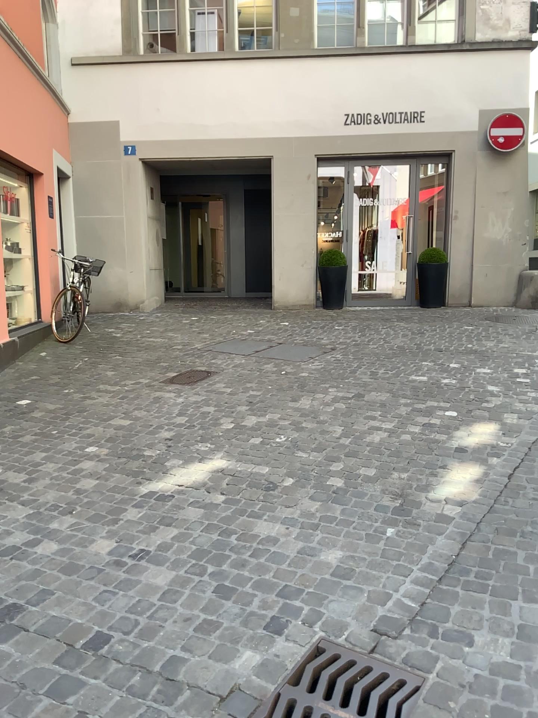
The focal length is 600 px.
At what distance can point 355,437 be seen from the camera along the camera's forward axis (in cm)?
389

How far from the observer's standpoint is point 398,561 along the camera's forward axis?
8.08 ft

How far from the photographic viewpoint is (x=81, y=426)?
168 inches

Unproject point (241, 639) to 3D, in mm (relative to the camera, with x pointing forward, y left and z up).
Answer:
(2035, 99, -960)

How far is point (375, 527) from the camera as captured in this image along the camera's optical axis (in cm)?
273

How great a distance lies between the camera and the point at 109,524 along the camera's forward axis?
2.84 meters

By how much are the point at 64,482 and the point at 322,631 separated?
1.85 meters

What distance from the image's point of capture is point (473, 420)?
163 inches

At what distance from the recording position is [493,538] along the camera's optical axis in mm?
2604

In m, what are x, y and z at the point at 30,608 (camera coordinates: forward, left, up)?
(2.24, 0.89, -0.94)

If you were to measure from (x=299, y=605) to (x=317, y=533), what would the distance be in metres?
0.53

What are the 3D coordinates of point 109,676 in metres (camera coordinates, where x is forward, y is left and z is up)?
(1.88, 0.51, -1.00)

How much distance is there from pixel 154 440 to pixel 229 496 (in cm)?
103

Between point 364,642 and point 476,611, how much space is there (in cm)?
44

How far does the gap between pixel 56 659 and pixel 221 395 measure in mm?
3017

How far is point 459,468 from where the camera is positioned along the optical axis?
3350mm

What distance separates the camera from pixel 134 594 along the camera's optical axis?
90.3 inches

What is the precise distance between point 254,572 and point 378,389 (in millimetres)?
2677
